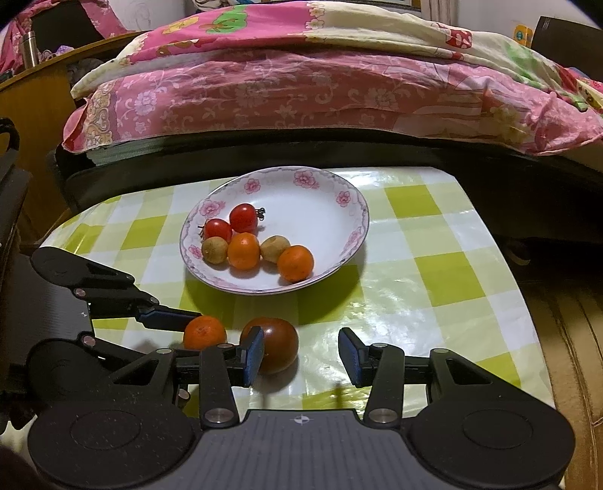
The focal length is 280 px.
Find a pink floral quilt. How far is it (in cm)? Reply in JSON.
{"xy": [302, 91], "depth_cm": 29.7}
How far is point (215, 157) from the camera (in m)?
0.350
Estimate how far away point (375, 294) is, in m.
0.230
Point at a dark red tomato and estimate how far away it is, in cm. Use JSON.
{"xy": [277, 344], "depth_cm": 17.3}
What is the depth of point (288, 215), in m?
0.298
